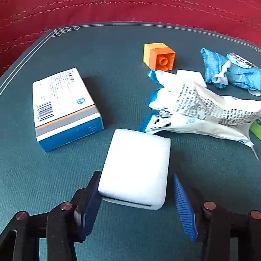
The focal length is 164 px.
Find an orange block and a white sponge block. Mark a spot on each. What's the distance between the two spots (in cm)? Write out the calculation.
Orange block: at (159, 56), depth ≈ 21.2 cm
White sponge block: at (136, 167), depth ≈ 10.6 cm
Gap in the image plane ≈ 13.4 cm
Depth gap = 21.2 − 10.6 = 10.6 cm
Distance = √(gap in the image plane² + depth gap²) = √(13.4² + 10.6²) = 17.1 cm
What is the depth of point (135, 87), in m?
0.20
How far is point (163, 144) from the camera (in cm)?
11.9
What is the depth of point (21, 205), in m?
0.11
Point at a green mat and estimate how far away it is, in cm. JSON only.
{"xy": [6, 170], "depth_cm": 12.2}
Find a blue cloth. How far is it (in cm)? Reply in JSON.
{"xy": [230, 69], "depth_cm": 20.1}
